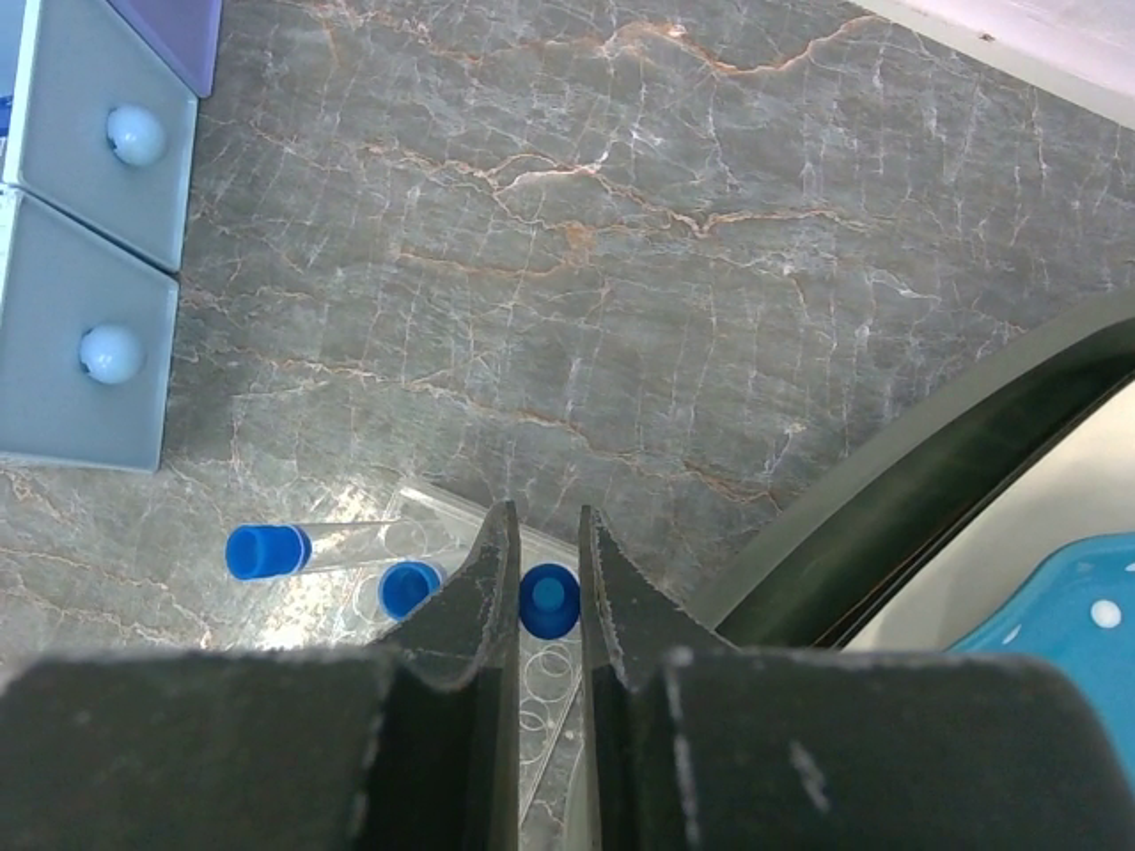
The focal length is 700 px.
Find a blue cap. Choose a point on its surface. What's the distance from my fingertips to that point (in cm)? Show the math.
Where the fingertips would meet: at (555, 524), depth ~ 14.9 cm
Blue cap: at (258, 550), depth ~ 15.7 cm
Forward = object depth - fingertip depth = 15.7 - 14.9 = 0.8 cm
Right of the fingertips ~ -6.8 cm
Down from the fingertips ~ 0.7 cm
Distance = sqrt(forward**2 + right**2 + down**2) = sqrt(0.8**2 + (-6.8)**2 + 0.7**2) = 6.9 cm
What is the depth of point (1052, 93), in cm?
25.9
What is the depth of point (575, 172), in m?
0.263
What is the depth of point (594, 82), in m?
0.268
